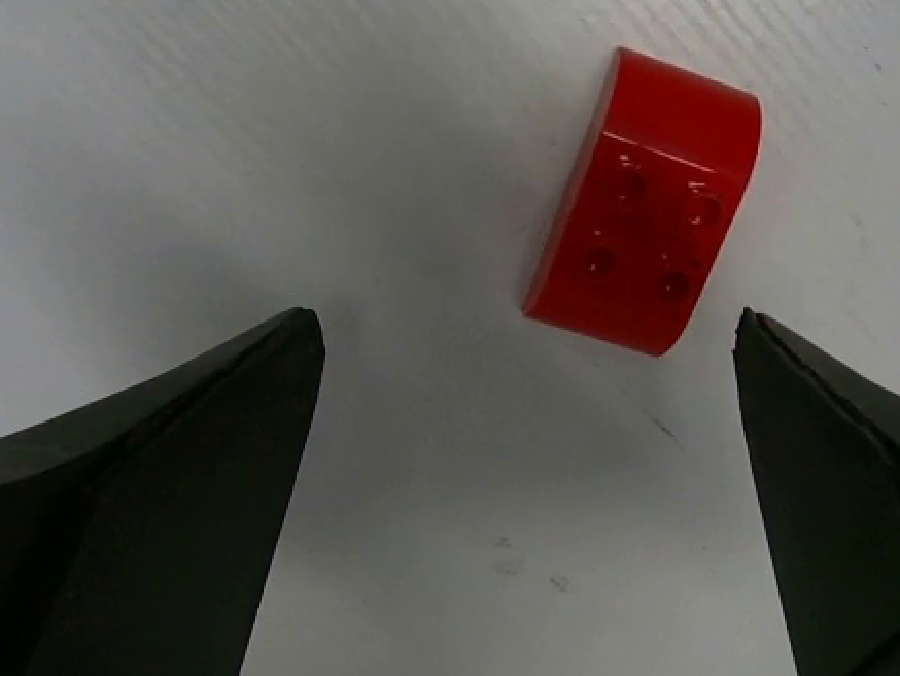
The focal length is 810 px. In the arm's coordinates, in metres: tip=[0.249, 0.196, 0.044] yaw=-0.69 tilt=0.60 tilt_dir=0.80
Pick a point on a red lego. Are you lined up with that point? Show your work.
Red lego: at (664, 167)
Going straight down, the gripper lands at: (525, 286)
Error right in the image ≈ 0.026 m
Error up in the image ≈ 0.028 m
Image right, in the arm's axes = (cos(yaw), sin(yaw)) = (cos(-0.69), sin(-0.69)) = (0.771, -0.637)
Image up, in the arm's axes = (-sin(yaw), cos(yaw)) = (0.637, 0.771)
Move = error right * image right + error up * image up = 0.026 * (0.771, -0.637) + 0.028 * (0.637, 0.771) = (0.038, 0.005) m
Goal = tip + move = (0.249, 0.196) + (0.038, 0.005) = (0.287, 0.201) m
Length of the move = sqrt(0.038^2 + 0.005^2) = 0.038 m
Lined up (within 0.02 m)? 0.038 >= 0.02, so no
